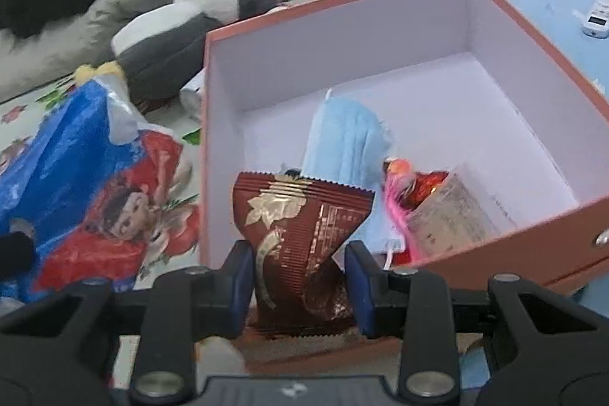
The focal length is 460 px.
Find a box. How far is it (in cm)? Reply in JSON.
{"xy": [456, 71], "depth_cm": 53.1}
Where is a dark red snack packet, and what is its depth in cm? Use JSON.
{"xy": [294, 221], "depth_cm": 14.3}
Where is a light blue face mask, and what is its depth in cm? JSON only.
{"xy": [349, 142], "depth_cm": 41.0}
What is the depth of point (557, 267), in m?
0.274
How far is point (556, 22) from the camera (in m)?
0.563
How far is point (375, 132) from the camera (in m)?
0.431
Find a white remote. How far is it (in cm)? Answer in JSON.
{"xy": [598, 24], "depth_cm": 52.3}
